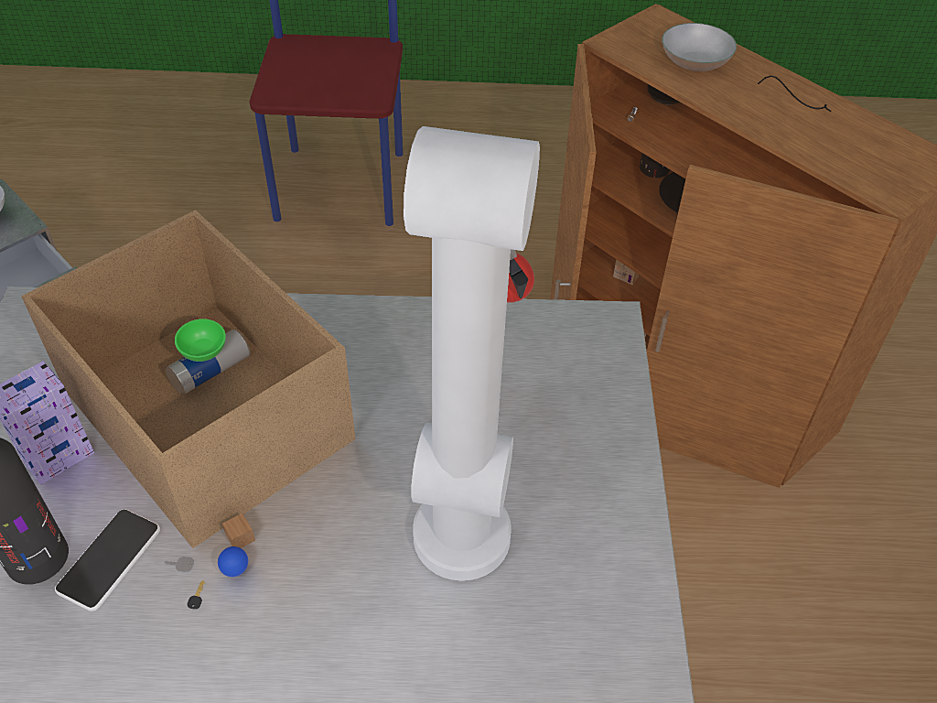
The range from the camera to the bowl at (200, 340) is 1.63 m.
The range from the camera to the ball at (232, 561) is 1.39 m.
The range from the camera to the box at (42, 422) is 1.44 m.
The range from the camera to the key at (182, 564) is 1.42 m.
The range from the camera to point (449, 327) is 1.09 m.
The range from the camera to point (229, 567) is 1.38 m.
